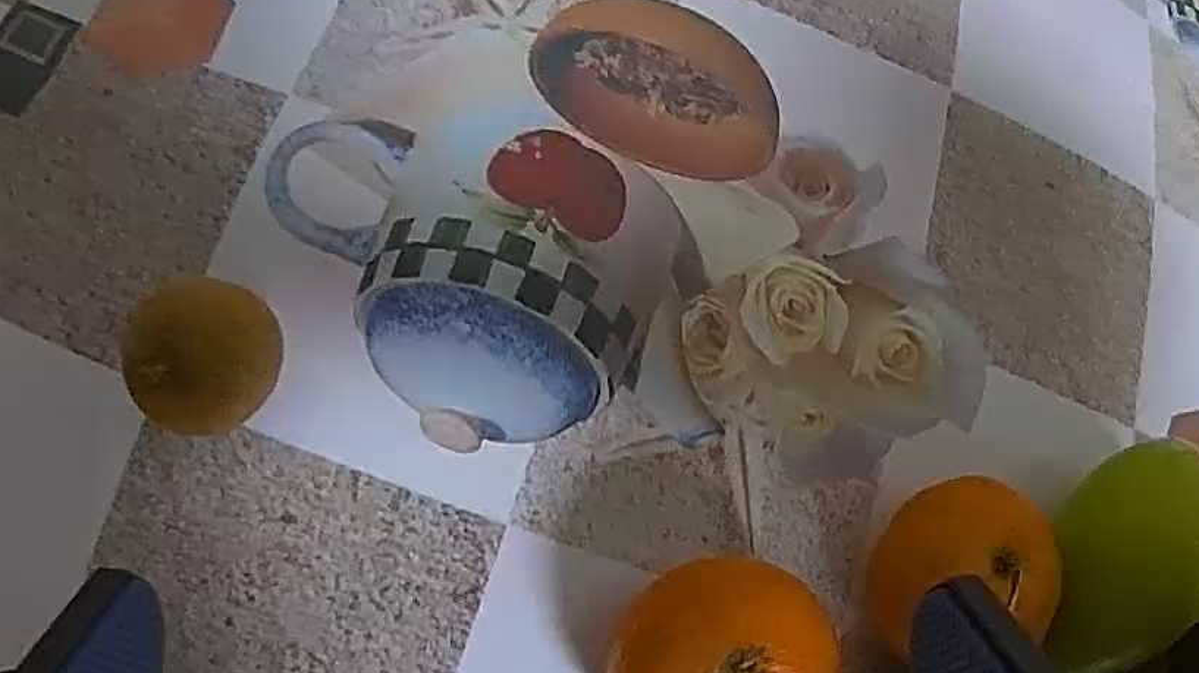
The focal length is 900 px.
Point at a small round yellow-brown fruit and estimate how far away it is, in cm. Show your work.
Position in the image: (200, 348)
Opposite edges: (203, 277), (203, 434)
Apparent span = 434 − 277 = 157 px
True span ≈ 2.5 cm
Distance = focal length × true span ÷ apparent span = 900 × 2.5 ÷ 157 = 14.3 cm
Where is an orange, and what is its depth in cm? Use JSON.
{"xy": [957, 527], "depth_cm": 13.9}
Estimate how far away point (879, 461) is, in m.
0.166
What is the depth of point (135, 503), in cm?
14.6
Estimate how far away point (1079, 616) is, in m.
0.139
